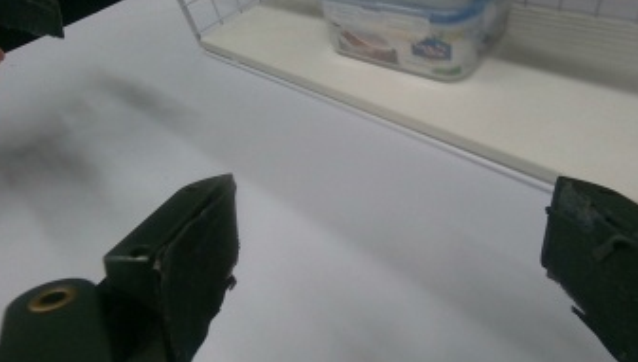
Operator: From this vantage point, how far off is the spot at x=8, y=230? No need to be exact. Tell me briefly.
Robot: The spot at x=8, y=230 lies at roughly 0.28 meters from the camera.
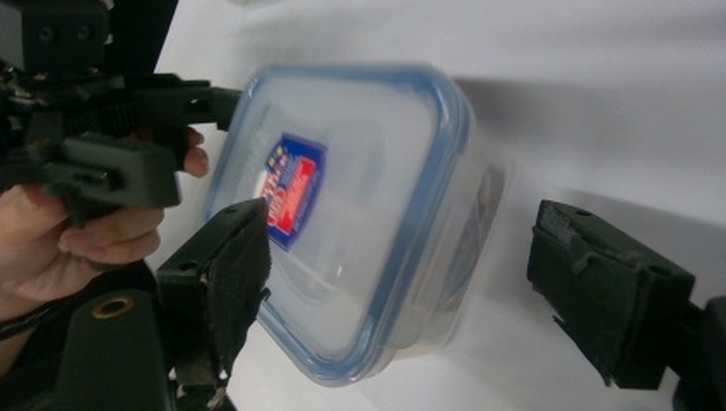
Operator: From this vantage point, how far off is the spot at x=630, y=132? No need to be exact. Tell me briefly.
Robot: The spot at x=630, y=132 lies at roughly 0.11 meters from the camera.
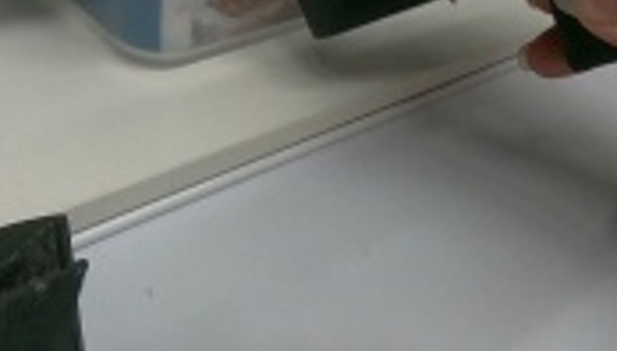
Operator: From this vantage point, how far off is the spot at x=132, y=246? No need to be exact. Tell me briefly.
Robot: The spot at x=132, y=246 lies at roughly 0.20 meters from the camera.
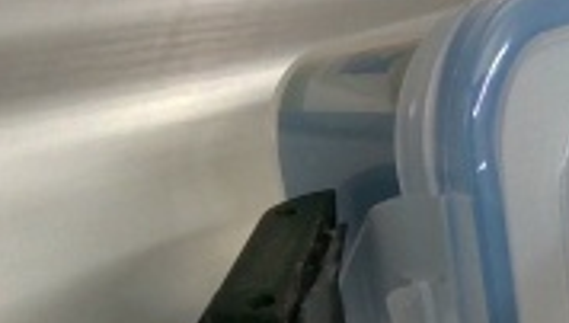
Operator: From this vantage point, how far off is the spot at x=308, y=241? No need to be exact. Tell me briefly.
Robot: The spot at x=308, y=241 lies at roughly 0.09 meters from the camera.
